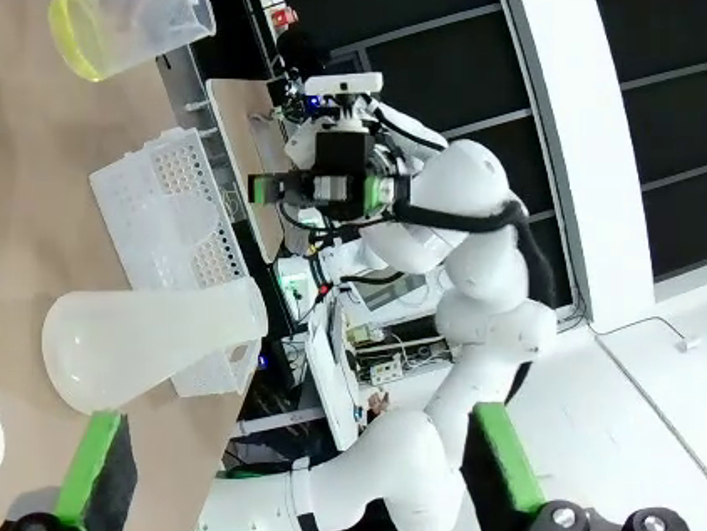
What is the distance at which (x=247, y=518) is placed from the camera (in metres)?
0.859

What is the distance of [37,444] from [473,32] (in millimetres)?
4153

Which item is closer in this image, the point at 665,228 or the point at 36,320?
the point at 36,320

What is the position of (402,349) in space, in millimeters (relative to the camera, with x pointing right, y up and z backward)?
(416, -697, -5014)

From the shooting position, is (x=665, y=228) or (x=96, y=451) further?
(x=665, y=228)

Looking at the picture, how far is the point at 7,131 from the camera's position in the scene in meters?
0.439

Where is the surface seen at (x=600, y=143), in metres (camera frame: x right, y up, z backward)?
(1.759, 0.850, -4.001)

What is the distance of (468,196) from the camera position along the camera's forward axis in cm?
65.8

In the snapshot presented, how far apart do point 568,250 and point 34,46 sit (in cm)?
433.0

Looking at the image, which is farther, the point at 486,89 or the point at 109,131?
the point at 486,89

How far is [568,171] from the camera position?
4.075 meters

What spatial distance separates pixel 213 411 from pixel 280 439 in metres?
1.891

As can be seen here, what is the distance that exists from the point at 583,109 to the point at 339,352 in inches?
104.39

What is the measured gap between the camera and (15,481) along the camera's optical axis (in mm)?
340

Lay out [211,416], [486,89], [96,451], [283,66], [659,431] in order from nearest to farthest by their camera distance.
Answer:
[96,451] → [211,416] → [659,431] → [283,66] → [486,89]

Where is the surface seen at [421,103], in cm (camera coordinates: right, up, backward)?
(49.3, 114.8, -419.0)

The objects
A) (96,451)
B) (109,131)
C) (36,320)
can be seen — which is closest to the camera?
(96,451)

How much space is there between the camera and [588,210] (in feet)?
13.630

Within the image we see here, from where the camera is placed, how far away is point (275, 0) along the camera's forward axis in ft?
12.411

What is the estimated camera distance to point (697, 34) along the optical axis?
372.3 centimetres

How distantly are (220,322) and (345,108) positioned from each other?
278 mm

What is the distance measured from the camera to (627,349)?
4097 millimetres

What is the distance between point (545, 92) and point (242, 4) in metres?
2.189
